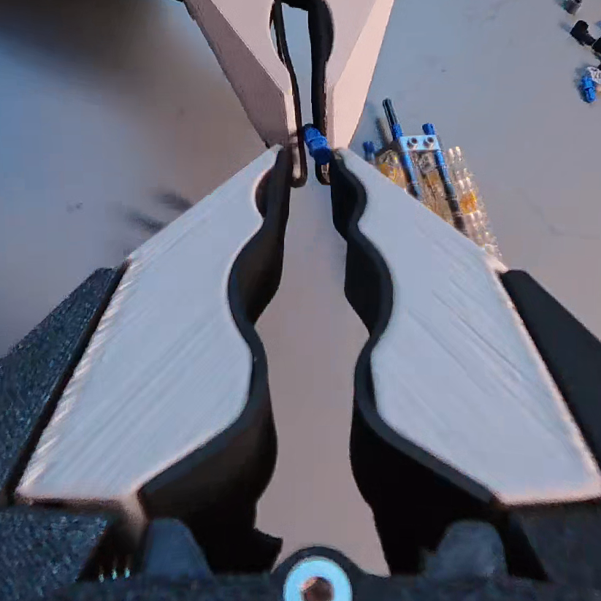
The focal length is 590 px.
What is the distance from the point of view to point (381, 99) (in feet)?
0.961

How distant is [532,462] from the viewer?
2.75 inches

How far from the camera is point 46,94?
260 millimetres

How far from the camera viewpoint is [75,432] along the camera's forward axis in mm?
74

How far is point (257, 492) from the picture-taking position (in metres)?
0.088

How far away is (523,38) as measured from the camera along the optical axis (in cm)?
32.8

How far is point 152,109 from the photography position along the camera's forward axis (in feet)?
0.876

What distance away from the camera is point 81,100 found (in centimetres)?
26.3
